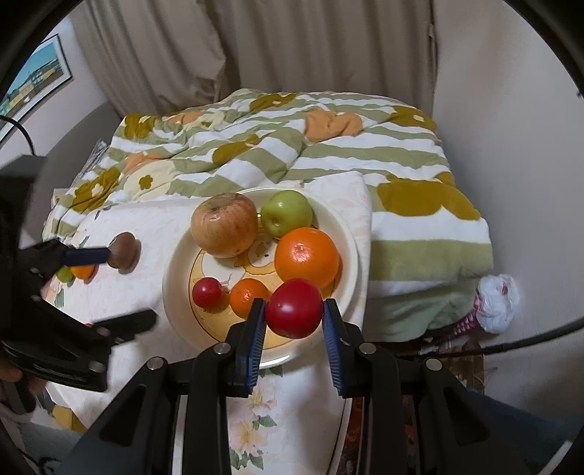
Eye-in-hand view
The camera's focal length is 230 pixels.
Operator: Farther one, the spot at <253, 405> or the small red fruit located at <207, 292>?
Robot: The small red fruit located at <207, 292>
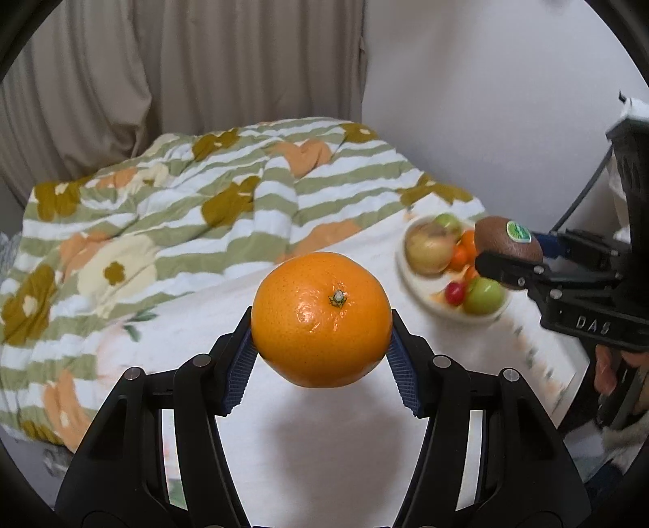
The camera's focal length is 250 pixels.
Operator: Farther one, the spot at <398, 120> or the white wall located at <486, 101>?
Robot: The spot at <398, 120>
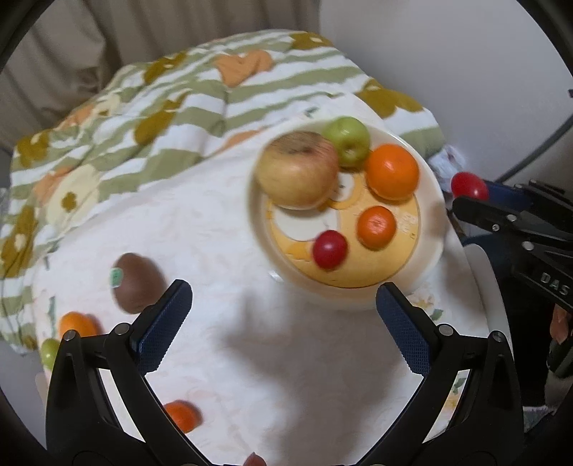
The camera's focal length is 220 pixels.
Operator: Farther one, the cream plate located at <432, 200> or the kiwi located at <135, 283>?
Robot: The cream plate
